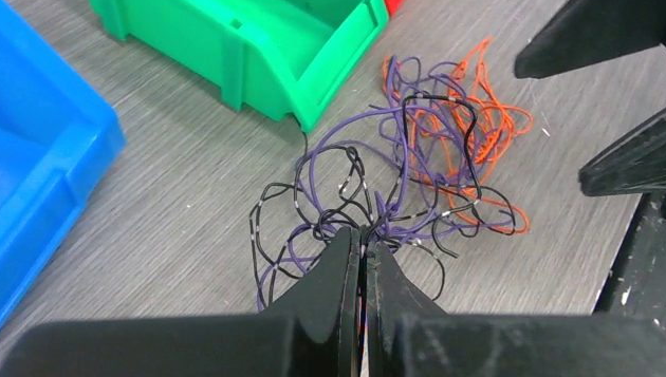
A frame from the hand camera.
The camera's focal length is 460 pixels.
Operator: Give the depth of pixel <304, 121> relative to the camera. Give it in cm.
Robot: Roughly 28.2 centimeters
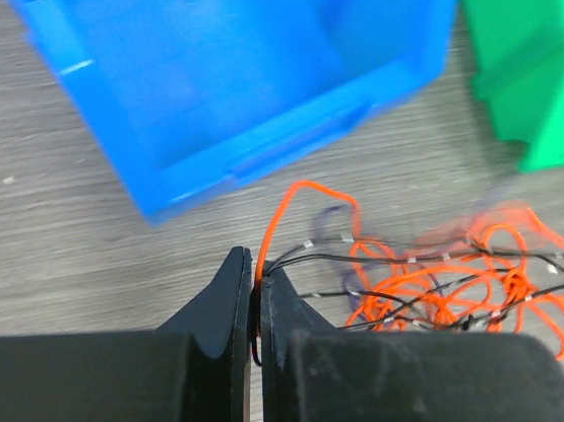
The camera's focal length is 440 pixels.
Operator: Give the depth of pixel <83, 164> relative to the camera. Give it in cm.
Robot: Roughly 22.8 centimeters
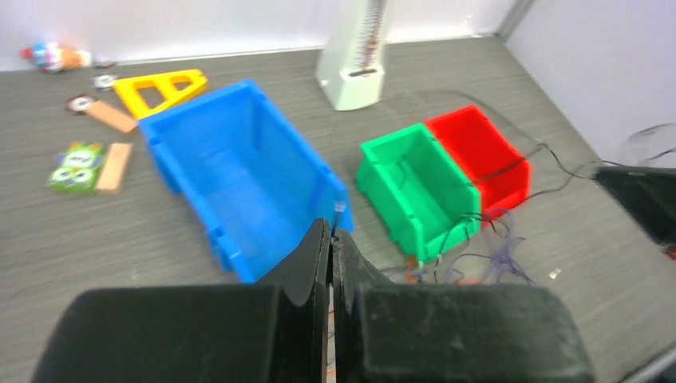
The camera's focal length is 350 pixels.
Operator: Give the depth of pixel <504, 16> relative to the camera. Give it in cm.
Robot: Roughly 85.1 centimeters
